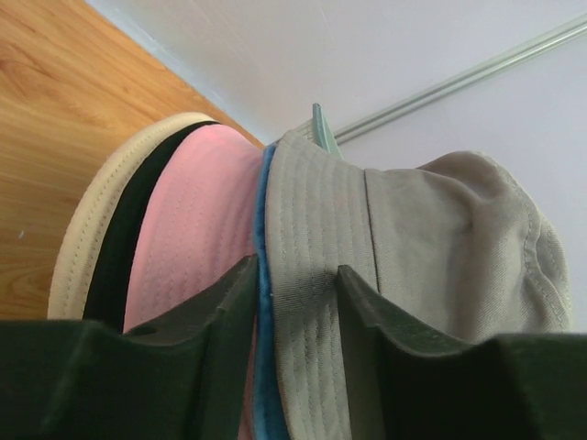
**Question:** how far ahead along the gripper direction is the grey hat seen at (445, 236)
**Answer:** 1.9 cm

**Question:** left or right of the jaws: the grey hat seen at (445, 236)
**Answer:** Right

